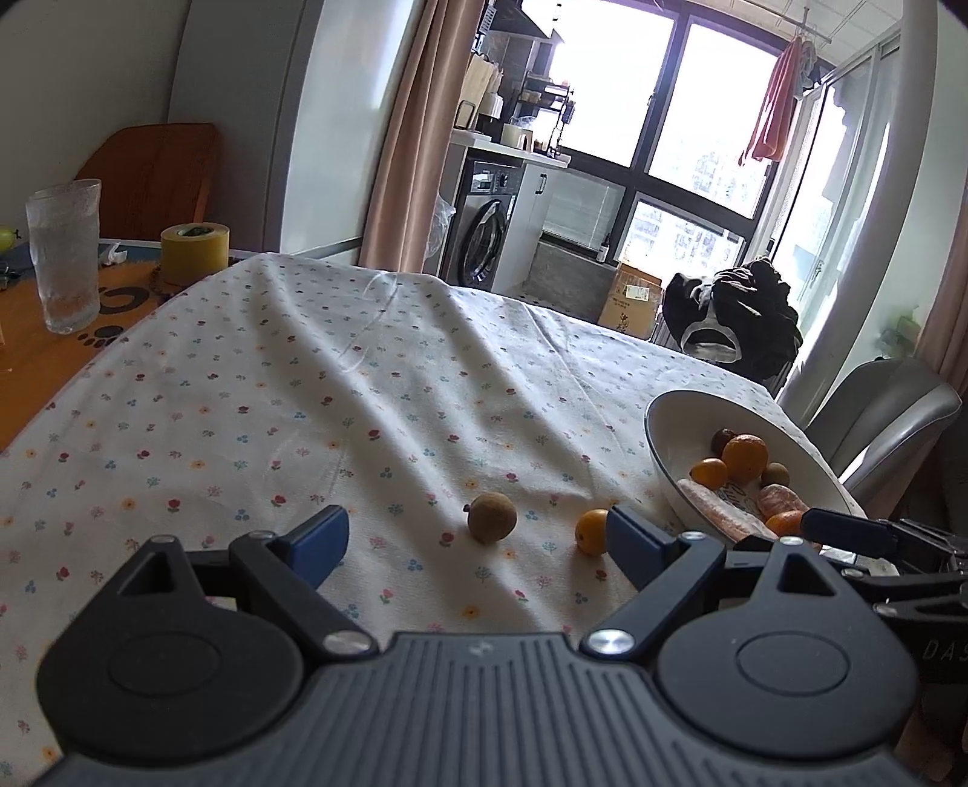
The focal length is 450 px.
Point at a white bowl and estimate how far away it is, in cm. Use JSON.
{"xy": [666, 418], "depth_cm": 32.9}
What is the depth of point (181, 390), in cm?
25.1
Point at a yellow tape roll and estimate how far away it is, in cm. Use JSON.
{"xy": [195, 254], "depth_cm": 37.4}
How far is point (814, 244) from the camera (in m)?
1.396
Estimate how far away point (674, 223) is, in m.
2.454
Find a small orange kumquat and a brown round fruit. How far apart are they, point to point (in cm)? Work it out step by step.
Small orange kumquat: at (591, 530), depth: about 22.9 cm
Brown round fruit: at (490, 518), depth: about 21.8 cm
Offset in the image plane: about 5.5 cm
Depth offset = 22.9 - 21.8 = 1.1 cm
Distance = sqrt(offset in the image plane^2 + depth offset^2) = sqrt(5.5^2 + 1.1^2) = 5.6 cm
